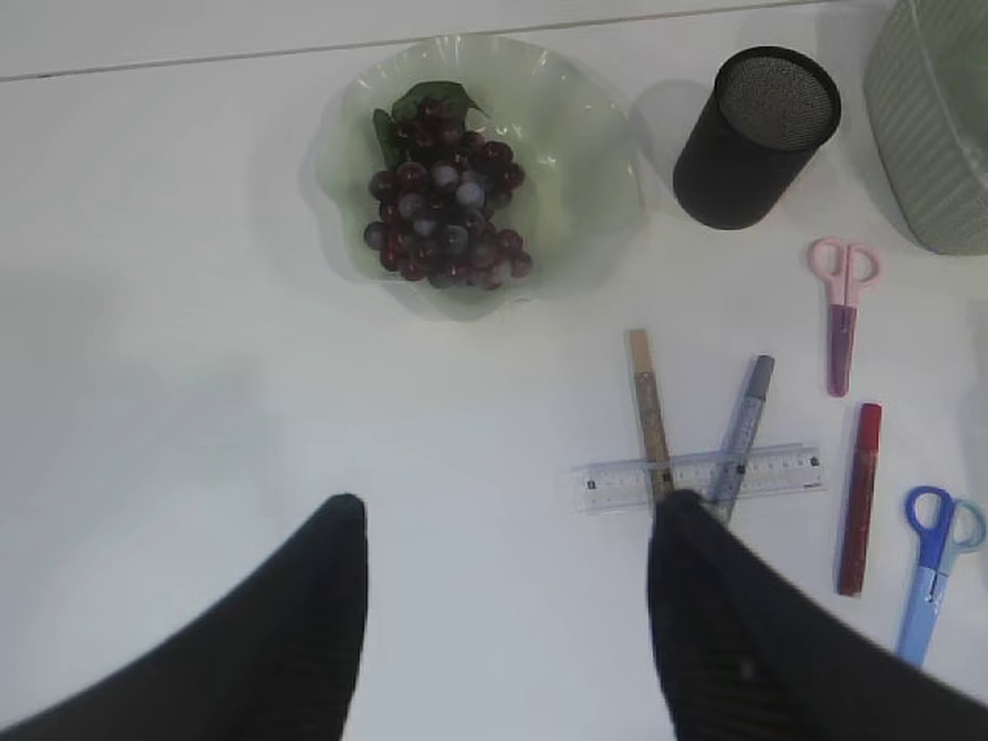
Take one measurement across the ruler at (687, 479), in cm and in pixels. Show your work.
True size ≈ 16.7 cm
Opposite edges: (574, 491), (821, 466)
Apparent size = √((821 − 574)² + (491 − 466)²) = 248 px
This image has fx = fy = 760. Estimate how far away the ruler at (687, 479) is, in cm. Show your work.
Depth = focal length × true size / apparent size = 760 × 16.7 / 248 = 51.2 cm
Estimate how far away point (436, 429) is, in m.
0.51
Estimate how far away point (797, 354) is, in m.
0.54
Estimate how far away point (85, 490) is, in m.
0.48
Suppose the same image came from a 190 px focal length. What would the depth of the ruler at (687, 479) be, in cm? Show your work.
Depth = focal length × true size / apparent size = 190 × 16.7 / 248 = 12.8 cm
